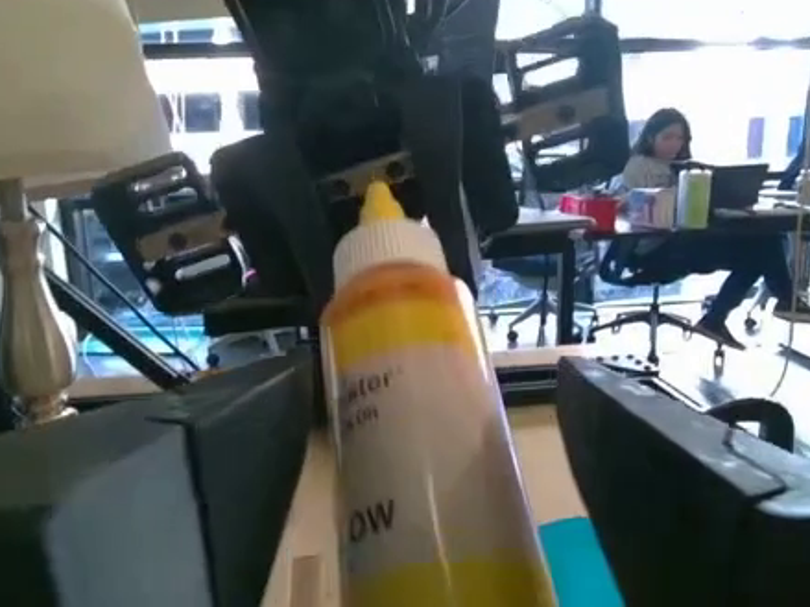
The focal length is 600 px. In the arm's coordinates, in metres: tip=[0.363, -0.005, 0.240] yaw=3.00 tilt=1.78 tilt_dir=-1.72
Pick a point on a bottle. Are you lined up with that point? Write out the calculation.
Bottle: pixel (403, 404)
Going straight down, the gripper lands at: (442, 375)
Offset right in the picture: about -0.007 m
Offset up in the picture: about -0.004 m
Picture right, in the arm's axes = (cos(yaw), sin(yaw)) = (cos(3.00), sin(3.00)) = (-0.990, 0.141)
Picture up, in the arm's axes = (-sin(yaw), cos(yaw)) = (-0.141, -0.990)
Move = offset right * picture right + offset up * picture up = -0.007 * (-0.990, 0.141) + (-0.004) * (-0.141, -0.990) = (0.007, 0.003) m
New position = tip + move = (0.363, -0.005) + (0.007, 0.003) = (0.370, -0.002) m
Distance to move = sqrt(0.007^2 + 0.003^2) = 0.008 m
Lined up (within 0.02 m)? 0.008 < 0.02, so yes
